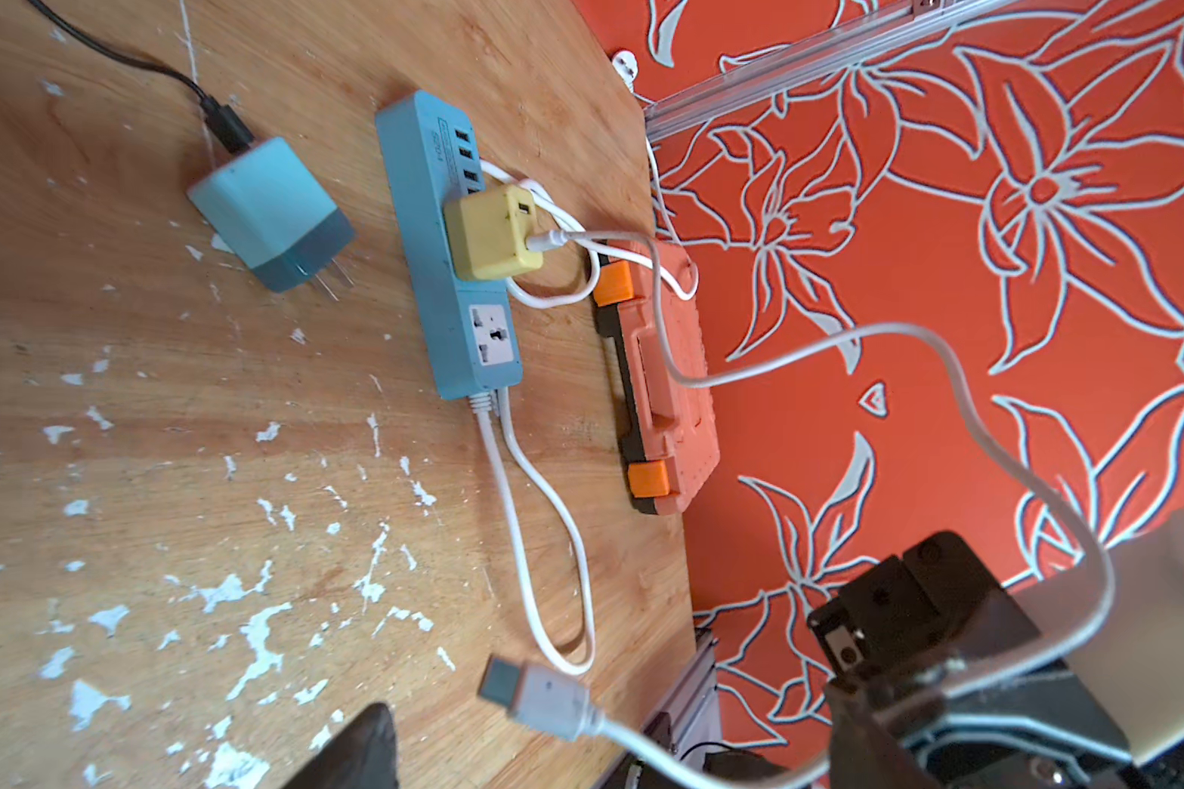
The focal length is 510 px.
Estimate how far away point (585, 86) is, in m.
0.558
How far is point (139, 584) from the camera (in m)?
0.173
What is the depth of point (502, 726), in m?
0.327
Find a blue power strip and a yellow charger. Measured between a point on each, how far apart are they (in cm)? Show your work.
Blue power strip: at (428, 137), depth ≈ 28.1 cm
Yellow charger: at (489, 218), depth ≈ 27.0 cm
Gap in the image plane ≈ 5.9 cm
Depth gap = 28.1 - 27.0 = 1.1 cm
Distance = √(gap in the image plane² + depth gap²) = √(5.9² + 1.1²) = 6.0 cm
